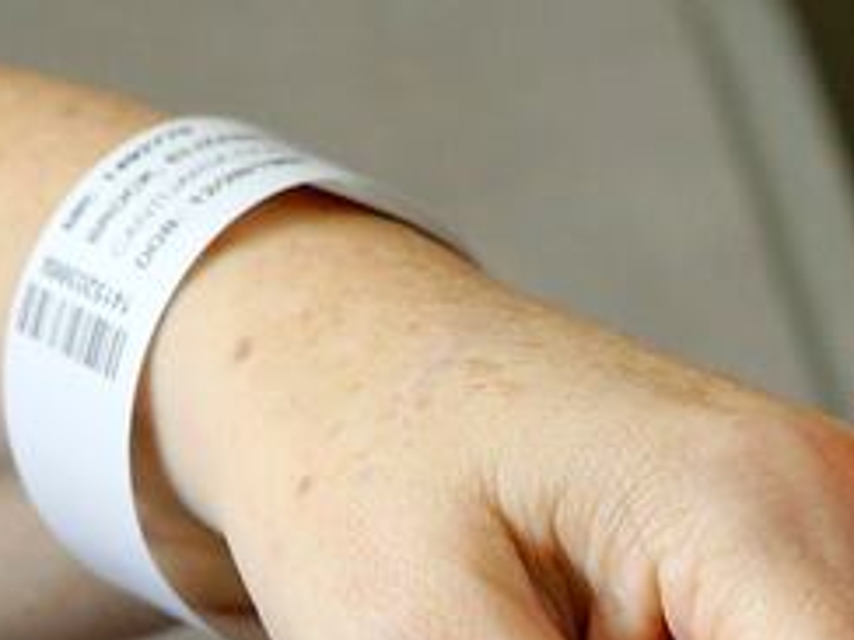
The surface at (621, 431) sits 0.540 metres from the camera.
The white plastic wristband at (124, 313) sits 0.585 metres from the camera.
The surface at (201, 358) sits 0.576 metres from the camera.
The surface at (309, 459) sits 0.554 metres from the camera.
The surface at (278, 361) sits 0.568 metres from the camera.
